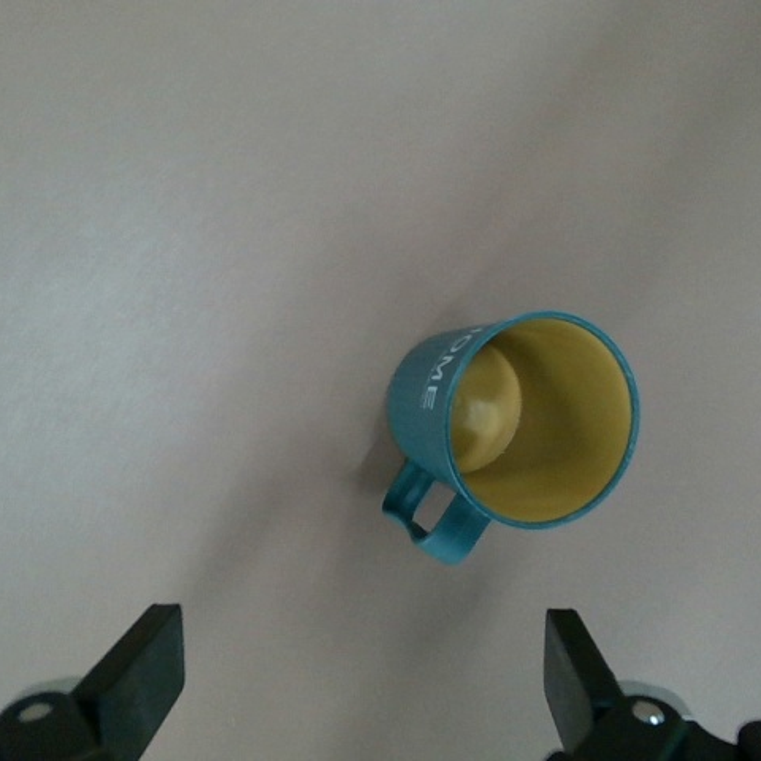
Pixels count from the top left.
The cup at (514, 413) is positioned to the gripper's right.
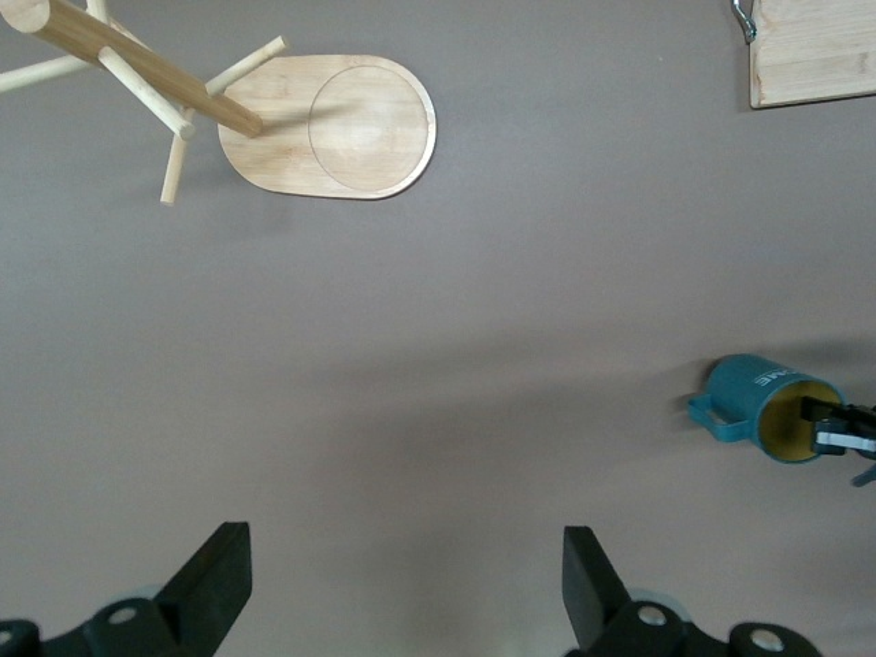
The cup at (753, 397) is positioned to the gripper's right.
